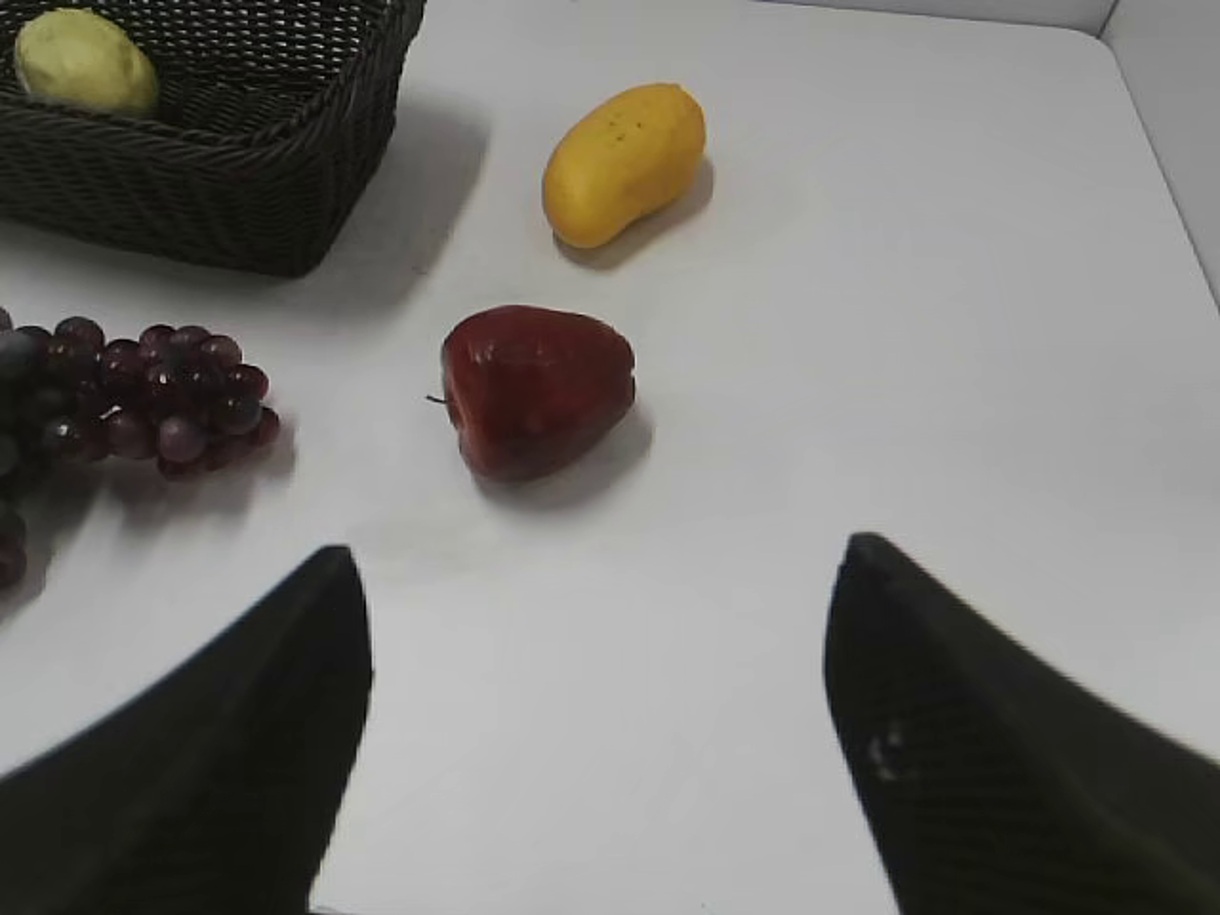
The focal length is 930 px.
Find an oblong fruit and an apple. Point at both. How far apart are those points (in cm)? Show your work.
Oblong fruit: pixel (624, 161), depth ≈ 49.9 cm
Apple: pixel (536, 391), depth ≈ 37.8 cm
Gap in the image plane ≈ 13.2 cm
Depth gap = 49.9 − 37.8 = 12.1 cm
Total distance = √(gap in the image plane² + depth gap²) = √(13.2² + 12.1²) = 17.9 cm
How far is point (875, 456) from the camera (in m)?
0.429
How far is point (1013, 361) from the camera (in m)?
0.464
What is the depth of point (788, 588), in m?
0.388
